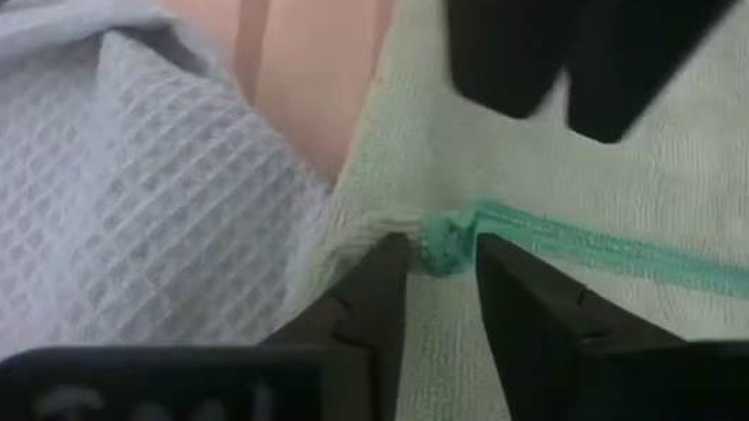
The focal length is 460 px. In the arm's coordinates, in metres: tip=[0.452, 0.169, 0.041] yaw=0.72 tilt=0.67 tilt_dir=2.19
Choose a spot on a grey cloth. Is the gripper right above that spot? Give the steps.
Grey cloth: at (137, 203)
Where the gripper would land: (427, 259)
Gap right in the image ≈ -0.087 m
Gap up in the image ≈ 0.016 m
Image right, in the arm's axes = (cos(yaw), sin(yaw)) = (cos(0.72), sin(0.72)) = (0.752, 0.659)
Image up, in the arm's axes = (-sin(yaw), cos(yaw)) = (-0.659, 0.752)
Move = gap right × image right + gap up × image up = -0.087 × (0.752, 0.659) + 0.016 × (-0.659, 0.752) = (-0.076, -0.045) m
Target = tip + move = (0.452, 0.169) + (-0.076, -0.045) = (0.376, 0.124) m
Distance to move = √((-0.076)² + (-0.045)²) = 0.088 m
Lined up (within 0.02 m)? 0.088 ≥ 0.02, so no
